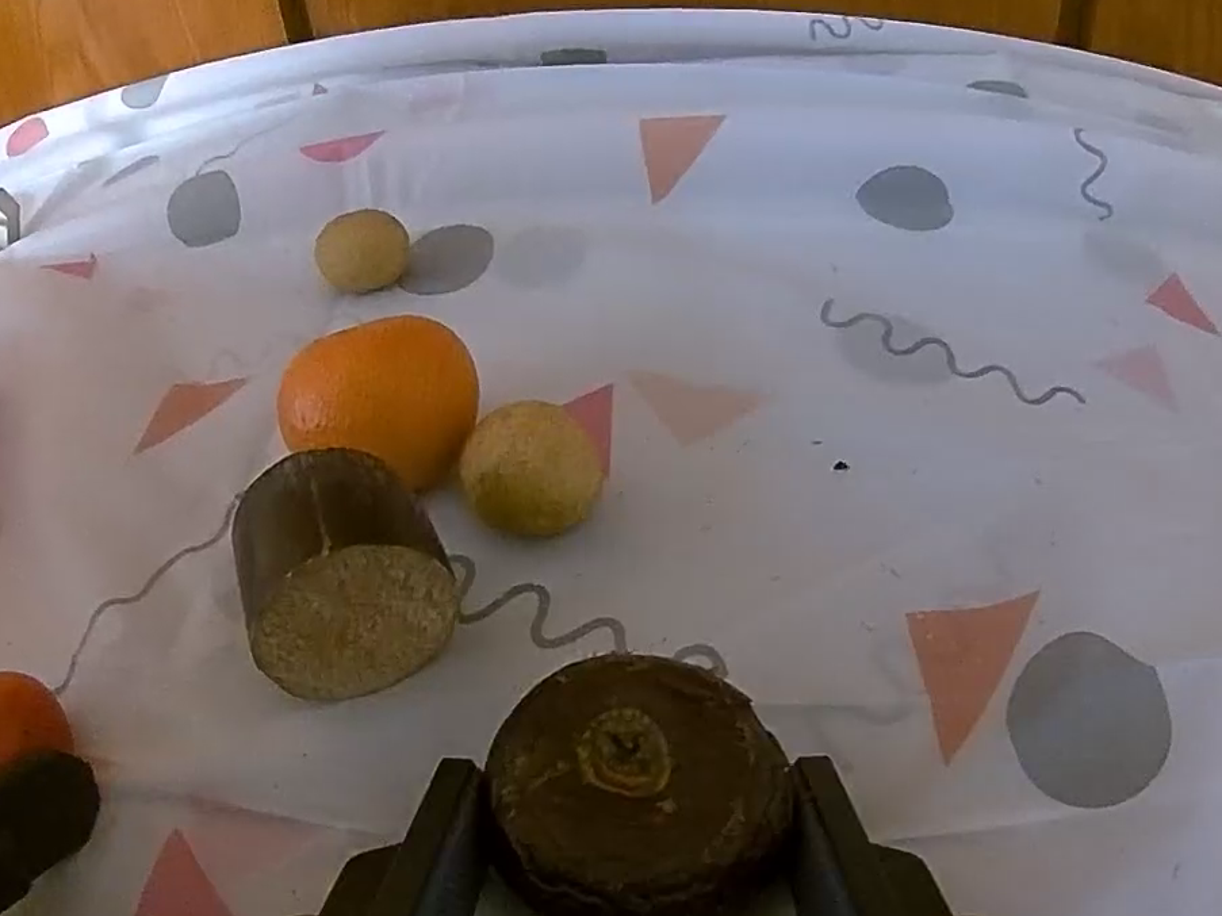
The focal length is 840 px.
After a quarter turn to the left, which edge would the smaller tan ball located at (363, 250) be closer to, the bottom or top?
bottom

Imagine arms parked at each side of the frame. Which arm, right or left, would need to stretch less to reach the smaller tan ball located at (363, 250)?
left

If you push the dimpled orange located at (378, 398) toward the centre of the photo, on which side of it are you, right or left?
left

